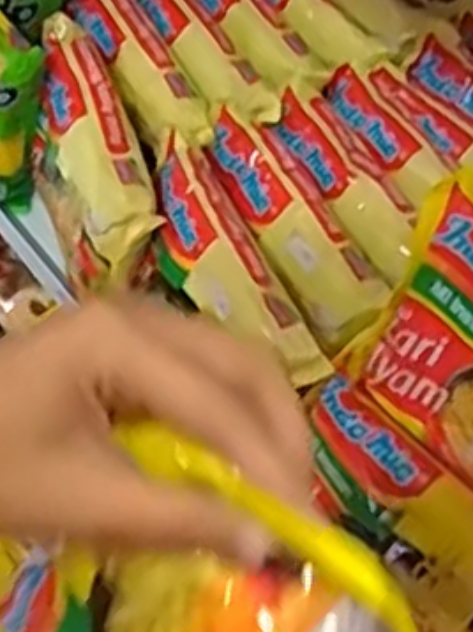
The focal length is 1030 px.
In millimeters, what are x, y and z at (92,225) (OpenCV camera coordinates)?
(-67, -43, 479)

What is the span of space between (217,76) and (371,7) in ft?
0.36

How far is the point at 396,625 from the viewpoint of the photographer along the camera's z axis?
0.884ft

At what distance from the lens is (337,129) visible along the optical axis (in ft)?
1.68

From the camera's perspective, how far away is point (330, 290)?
466 mm

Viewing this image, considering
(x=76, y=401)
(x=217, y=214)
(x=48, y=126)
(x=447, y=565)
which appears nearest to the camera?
(x=76, y=401)

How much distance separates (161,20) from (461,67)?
0.527ft

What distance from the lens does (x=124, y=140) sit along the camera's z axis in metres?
0.48

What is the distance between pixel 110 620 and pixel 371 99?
312 mm

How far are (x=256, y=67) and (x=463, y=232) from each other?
17.3 cm

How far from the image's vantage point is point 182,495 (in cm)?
27.6

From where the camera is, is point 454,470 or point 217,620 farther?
point 454,470

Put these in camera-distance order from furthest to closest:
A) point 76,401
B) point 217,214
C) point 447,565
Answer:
point 217,214 → point 447,565 → point 76,401

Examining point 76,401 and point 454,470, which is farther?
point 454,470

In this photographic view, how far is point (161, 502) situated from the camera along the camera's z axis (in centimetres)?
27.6

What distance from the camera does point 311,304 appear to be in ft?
1.56

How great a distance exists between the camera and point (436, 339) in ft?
1.38

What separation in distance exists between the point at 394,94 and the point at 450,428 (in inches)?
7.46

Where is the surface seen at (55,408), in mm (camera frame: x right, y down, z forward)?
(-47, 24, 268)

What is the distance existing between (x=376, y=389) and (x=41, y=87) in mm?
228

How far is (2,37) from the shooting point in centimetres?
50.9

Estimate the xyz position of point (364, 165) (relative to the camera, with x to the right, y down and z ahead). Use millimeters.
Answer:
(62, -74, 501)

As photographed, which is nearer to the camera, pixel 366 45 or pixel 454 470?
pixel 454 470
